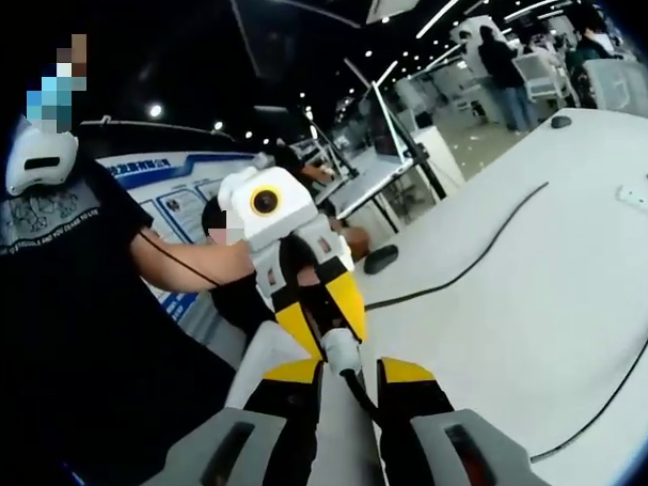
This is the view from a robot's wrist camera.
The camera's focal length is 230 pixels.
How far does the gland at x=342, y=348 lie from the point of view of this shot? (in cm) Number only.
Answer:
12.0
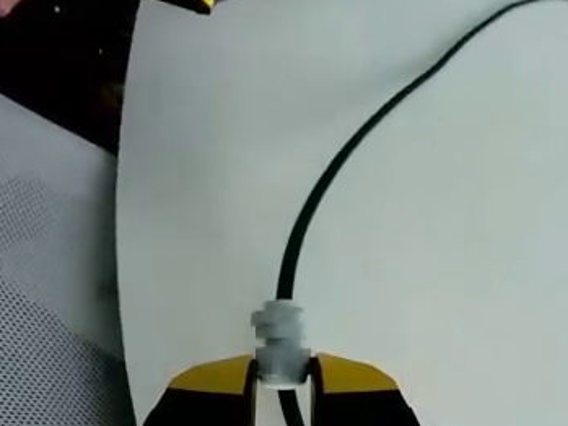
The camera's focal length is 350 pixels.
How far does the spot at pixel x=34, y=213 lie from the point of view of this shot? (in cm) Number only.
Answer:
20.9
